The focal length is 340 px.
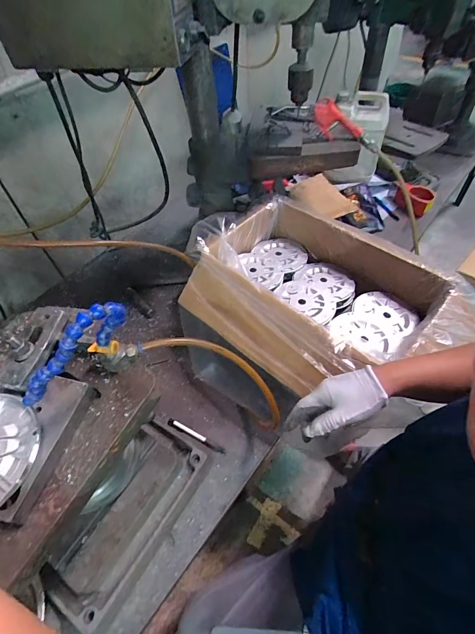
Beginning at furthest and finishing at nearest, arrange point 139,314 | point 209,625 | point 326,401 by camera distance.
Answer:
point 139,314
point 209,625
point 326,401

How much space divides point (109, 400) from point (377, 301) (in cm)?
56.3

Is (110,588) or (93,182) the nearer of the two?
(110,588)

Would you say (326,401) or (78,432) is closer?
(78,432)

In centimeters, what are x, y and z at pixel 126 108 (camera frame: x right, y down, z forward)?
(-31.9, -60.1, 96.9)

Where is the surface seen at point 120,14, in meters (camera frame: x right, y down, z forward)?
(-0.173, -0.447, 0.498)

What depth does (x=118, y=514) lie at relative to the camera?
22.21 inches

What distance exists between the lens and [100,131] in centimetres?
104.4

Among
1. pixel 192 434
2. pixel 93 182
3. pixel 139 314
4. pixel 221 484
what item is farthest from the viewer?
pixel 93 182

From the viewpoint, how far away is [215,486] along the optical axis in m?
0.633

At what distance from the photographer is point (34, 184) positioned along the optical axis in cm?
101.0

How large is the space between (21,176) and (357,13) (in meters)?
1.233

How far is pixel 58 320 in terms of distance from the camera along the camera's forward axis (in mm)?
450

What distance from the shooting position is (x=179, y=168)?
1.355m

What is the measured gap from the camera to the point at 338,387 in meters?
0.459

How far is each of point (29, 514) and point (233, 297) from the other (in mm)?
455

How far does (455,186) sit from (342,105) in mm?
813

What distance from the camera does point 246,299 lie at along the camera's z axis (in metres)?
0.657

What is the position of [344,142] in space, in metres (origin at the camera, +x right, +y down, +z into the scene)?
(0.242, -0.392, 0.758)

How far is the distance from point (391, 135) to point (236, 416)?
1.272 metres

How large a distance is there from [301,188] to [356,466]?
87.9 cm

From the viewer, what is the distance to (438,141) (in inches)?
51.29

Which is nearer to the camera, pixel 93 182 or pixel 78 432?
pixel 78 432
